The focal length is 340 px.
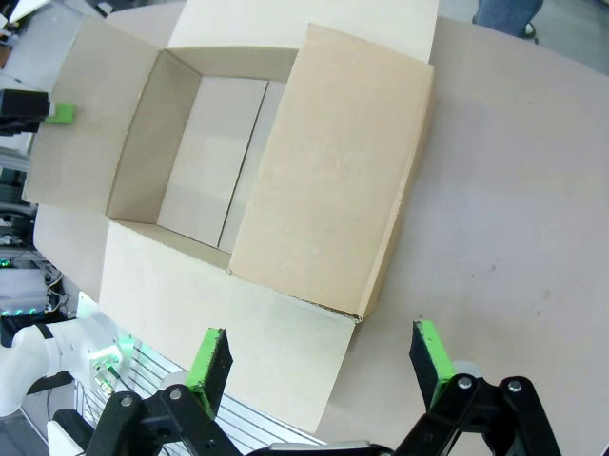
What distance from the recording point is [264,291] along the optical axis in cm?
32.5

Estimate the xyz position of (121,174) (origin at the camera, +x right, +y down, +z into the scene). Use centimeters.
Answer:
(-24.5, -8.3, 40.9)

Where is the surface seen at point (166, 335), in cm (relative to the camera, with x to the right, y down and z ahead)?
(-16.1, 11.6, 36.9)

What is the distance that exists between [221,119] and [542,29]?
139.2 cm

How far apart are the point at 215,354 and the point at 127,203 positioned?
0.390 metres

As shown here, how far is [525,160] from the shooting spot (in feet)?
1.095

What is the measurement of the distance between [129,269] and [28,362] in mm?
368

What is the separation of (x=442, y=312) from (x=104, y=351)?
687mm

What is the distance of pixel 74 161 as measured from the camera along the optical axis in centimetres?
35.0

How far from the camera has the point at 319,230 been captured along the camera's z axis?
283mm

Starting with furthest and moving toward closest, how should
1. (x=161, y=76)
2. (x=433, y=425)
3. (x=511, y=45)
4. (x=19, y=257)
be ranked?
(x=19, y=257) → (x=161, y=76) → (x=511, y=45) → (x=433, y=425)

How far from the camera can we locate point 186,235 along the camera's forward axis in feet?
1.550

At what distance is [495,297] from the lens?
342 millimetres

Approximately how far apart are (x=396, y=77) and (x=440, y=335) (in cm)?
27.8

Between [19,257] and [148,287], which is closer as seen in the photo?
[148,287]

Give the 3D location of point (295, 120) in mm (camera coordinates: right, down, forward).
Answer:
(-8, -98, 278)

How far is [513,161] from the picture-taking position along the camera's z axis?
1.113 feet

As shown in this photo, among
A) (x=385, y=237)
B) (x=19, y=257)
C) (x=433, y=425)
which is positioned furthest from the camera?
(x=19, y=257)

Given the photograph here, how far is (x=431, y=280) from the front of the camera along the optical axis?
1.205 ft

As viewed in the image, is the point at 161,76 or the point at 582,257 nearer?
the point at 582,257

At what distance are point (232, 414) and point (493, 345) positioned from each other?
491mm

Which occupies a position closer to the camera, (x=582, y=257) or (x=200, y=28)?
(x=582, y=257)

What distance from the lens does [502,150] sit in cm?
34.3
